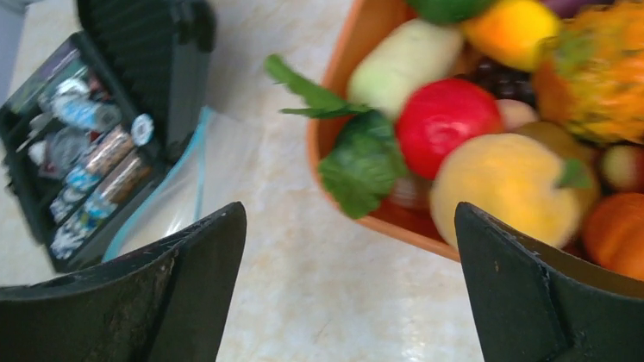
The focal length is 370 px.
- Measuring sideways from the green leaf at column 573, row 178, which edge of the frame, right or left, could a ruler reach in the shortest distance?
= right
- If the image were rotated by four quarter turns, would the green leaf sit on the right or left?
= right
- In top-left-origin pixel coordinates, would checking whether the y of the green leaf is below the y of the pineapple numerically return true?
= no
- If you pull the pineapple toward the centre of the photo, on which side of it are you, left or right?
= left
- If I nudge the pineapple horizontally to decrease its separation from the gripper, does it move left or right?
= left
